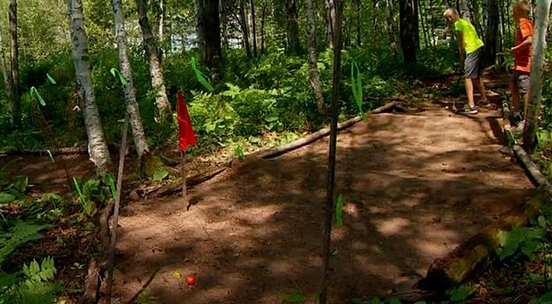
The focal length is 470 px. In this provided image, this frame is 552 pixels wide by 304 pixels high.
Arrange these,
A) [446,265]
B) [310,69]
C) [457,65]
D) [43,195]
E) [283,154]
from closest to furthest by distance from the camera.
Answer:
[446,265] < [43,195] < [283,154] < [310,69] < [457,65]

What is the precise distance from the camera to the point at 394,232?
176 inches

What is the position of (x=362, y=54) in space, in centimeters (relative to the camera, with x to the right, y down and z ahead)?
(235, -265, 1278)

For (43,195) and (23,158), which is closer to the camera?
(43,195)

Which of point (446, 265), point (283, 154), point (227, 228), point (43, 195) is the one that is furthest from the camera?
point (283, 154)

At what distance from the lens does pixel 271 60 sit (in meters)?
11.6

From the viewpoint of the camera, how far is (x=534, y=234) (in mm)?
3059

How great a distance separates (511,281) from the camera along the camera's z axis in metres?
3.41

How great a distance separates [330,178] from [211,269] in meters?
1.68

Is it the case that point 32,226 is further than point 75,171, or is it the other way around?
point 75,171

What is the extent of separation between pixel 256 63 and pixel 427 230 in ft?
28.8

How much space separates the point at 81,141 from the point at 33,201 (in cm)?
400

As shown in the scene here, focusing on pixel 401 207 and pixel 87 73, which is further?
pixel 87 73

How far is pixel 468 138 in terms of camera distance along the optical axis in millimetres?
7411

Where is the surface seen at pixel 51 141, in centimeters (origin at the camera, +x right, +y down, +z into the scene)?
(-255, -12, 551)

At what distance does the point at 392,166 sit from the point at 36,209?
188 inches

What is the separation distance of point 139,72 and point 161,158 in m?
7.43

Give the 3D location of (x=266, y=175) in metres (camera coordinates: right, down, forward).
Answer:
(-0.13, 0.31, 6.35)

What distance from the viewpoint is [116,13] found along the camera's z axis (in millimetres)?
7468

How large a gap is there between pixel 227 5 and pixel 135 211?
19.1m

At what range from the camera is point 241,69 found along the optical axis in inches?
508

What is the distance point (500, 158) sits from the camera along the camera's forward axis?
20.6 ft

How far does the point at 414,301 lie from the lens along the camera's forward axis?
3.32 metres
